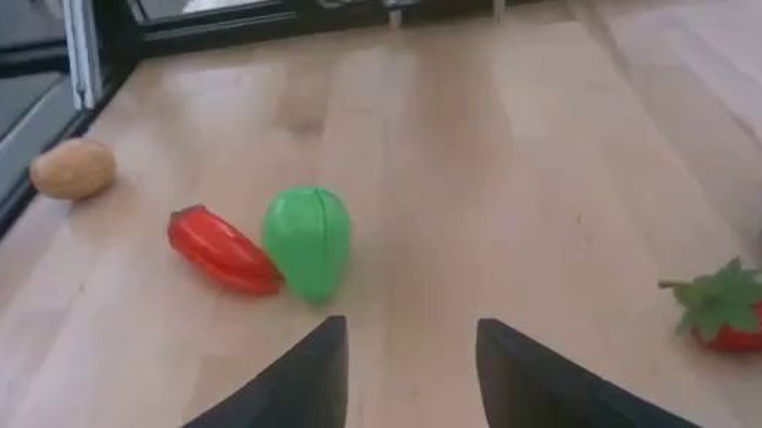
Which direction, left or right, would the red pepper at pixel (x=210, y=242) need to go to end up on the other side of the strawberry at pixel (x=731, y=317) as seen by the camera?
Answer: Right
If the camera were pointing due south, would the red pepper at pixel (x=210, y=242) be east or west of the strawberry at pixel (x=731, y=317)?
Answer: East
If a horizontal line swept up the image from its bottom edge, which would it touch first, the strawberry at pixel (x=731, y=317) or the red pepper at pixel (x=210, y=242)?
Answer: The strawberry
